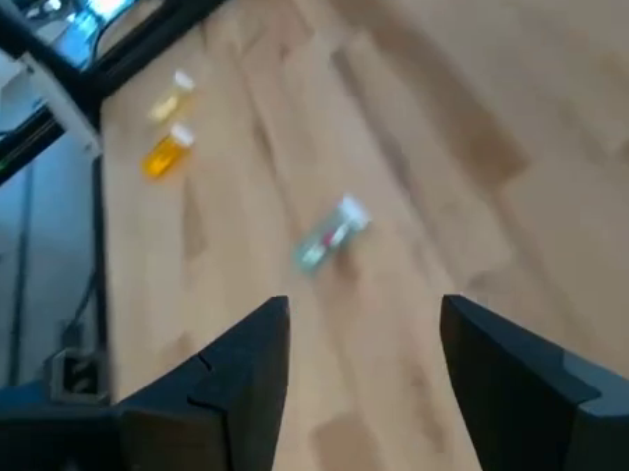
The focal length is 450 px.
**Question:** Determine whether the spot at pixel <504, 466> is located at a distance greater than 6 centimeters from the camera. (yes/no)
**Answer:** Yes

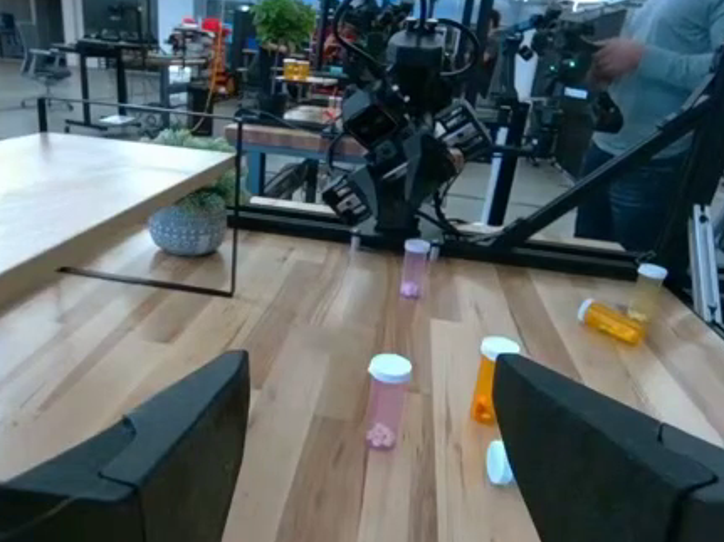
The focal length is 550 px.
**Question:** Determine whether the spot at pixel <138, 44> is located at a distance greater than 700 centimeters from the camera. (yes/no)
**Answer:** No

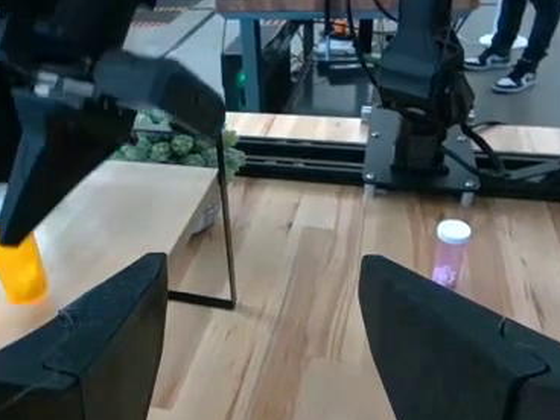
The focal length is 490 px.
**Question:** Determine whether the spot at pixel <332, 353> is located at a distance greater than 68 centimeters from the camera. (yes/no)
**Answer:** No

